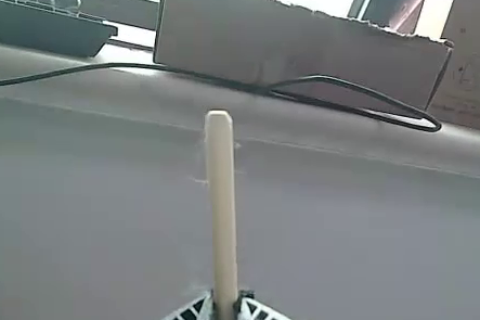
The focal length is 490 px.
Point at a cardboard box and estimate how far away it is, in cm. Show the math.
Pixel: (217, 30)
Opposite edges: (160, 18), (437, 82)
Size in pixels = √((437 - 160)² + (82 - 18)²) = 284 px
Physical size ≈ 17.9 cm
Depth = focal length × physical size / size in pixels = 490 × 17.9 / 284 = 30.9 cm
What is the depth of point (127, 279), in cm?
37.1
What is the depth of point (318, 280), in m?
0.410
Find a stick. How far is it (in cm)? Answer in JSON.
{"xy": [219, 123], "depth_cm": 11.7}
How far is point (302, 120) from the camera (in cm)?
33.5
